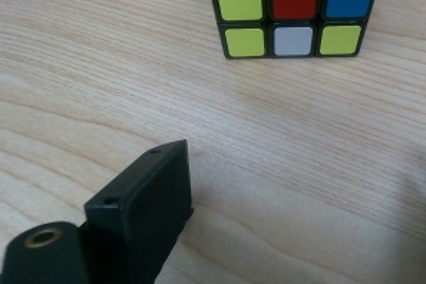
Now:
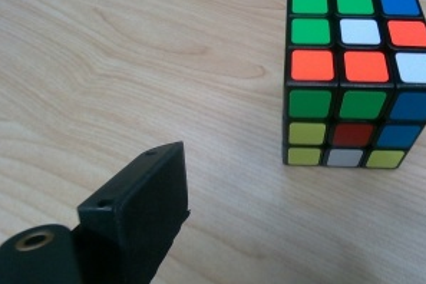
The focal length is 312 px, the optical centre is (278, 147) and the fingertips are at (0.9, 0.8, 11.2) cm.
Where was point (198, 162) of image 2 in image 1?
[129, 63]
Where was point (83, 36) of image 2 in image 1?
out of view
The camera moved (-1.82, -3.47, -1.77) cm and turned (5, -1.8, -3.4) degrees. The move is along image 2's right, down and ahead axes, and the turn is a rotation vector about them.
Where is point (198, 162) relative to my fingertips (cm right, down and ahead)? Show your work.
In image 1: (129, 63)
Lens distortion: small
Corrected for the turn = (129, 63) rotated by (-5, 1.8, 3.4) degrees = (148, 85)
Parallax in y = 85 - 162 = -77 px
Pixels from centre = 85 - 147 = -62 px
Depth = (focal length * move down - pixels from centre * move ahead) / parallax = (312 * (-3.47) - (-62) * (-1.77)) / (-77) = (-1082.64 - 109.74) / (-77) = -1192.38 / (-77) = 15.5 cm
Right of the camera = (x - centre x) * depth / focal length = (198 - 278) * 15.5 / 312 = -4.0 cm
Down from the camera = (y - centre y) * depth / focal length = (162 - 147) * 15.5 / 312 = 0.7 cm
From the fingertips = (right, down, depth) - fingertips = (-4.0, 0.7, 15.5) - (0.9, 0.8, 11.2) = (-4.9, -0.1, 4.3) cm
Would closing now pinch that exact spot? no
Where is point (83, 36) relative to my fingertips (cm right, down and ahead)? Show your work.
In image 1: out of view, so can't triangulate
Estimated depth: about 20.3 cm
Right of the camera = (x - centre x) * depth / focal length = (83 - 278) * 20.3 / 312 = -12.7 cm
Down from the camera = (y - centre y) * depth / focal length = (36 - 147) * 20.3 / 312 = -7.2 cm
From the fingertips = (right, down, depth) - fingertips = (-12.7, -7.2, 20.3) - (0.9, 0.8, 11.2) = (-13.6, -8.0, 9.1) cm
Would closing now pinch that exact spot? no
